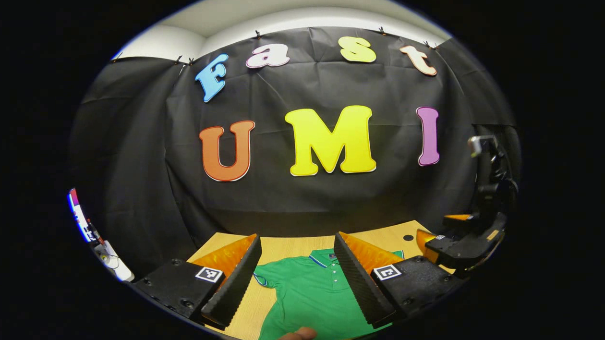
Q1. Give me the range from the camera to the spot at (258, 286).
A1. approx. 0.326 m

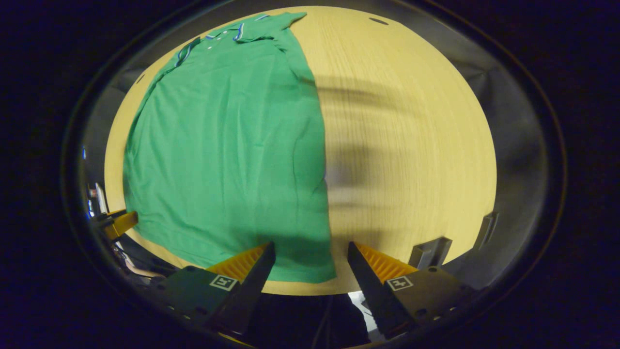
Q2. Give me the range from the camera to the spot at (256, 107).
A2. approx. 0.119 m

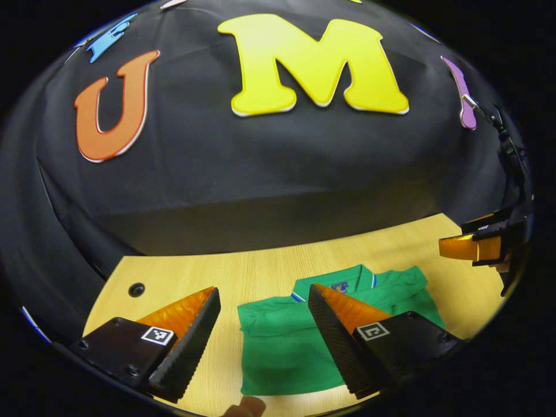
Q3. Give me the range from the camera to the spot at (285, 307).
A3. approx. 0.265 m

